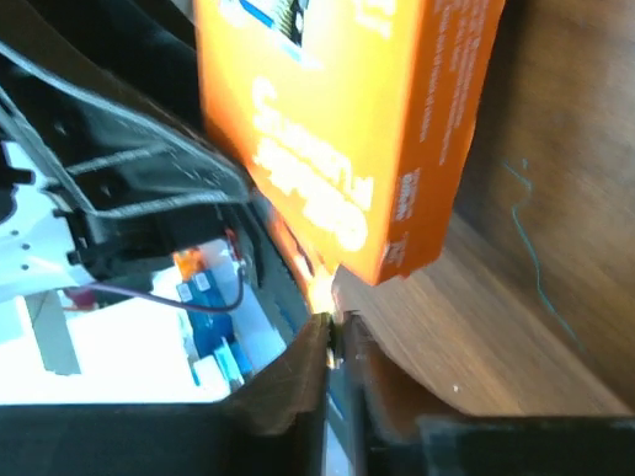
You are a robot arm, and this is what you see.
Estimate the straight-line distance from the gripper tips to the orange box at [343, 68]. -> 0.074 metres.
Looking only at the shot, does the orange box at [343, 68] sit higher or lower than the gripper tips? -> Higher.
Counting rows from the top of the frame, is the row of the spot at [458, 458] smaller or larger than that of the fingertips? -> Larger.
